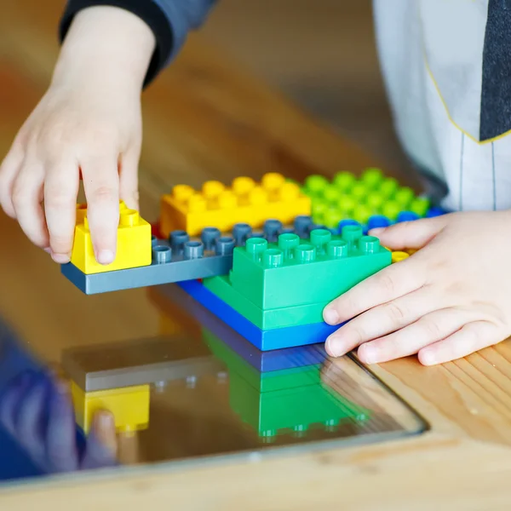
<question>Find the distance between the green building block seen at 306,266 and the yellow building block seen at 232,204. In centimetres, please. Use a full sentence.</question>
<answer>As the crow flies, the green building block seen at 306,266 to the yellow building block seen at 232,204 is 8.3 cm.</answer>
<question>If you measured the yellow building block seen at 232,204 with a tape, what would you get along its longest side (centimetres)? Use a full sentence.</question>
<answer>In the real world, the longest dimension of the yellow building block seen at 232,204 is about 7.0 cm.</answer>
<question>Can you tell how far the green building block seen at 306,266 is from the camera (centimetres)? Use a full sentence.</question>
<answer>The distance from the camera to the green building block seen at 306,266 is 59.2 cm.</answer>
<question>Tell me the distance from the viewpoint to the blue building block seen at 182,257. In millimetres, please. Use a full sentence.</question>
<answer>From where the picture was taken, the blue building block seen at 182,257 is about 622 mm away.</answer>
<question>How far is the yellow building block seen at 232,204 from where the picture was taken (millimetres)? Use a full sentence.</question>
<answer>The distance from the camera to the yellow building block seen at 232,204 is 664 mm.</answer>
